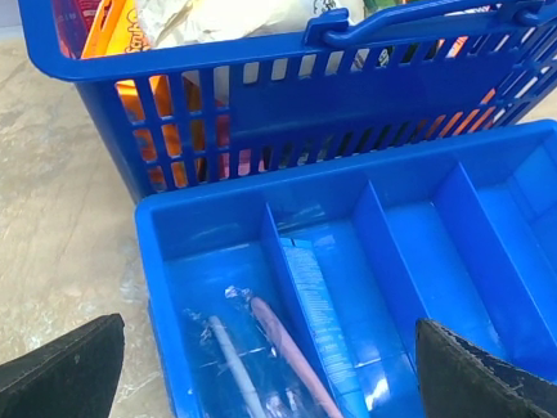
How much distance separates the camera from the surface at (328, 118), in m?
It's roughly 0.342 metres from the lens.
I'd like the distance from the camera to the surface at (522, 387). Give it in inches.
That's 3.5 inches.
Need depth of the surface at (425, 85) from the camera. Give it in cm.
That's 33.6 centimetres.
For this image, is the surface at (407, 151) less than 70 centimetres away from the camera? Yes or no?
yes
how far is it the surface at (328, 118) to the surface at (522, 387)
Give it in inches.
Best guess: 10.6 inches.
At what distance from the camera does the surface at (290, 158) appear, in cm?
It's about 37.6 centimetres away.
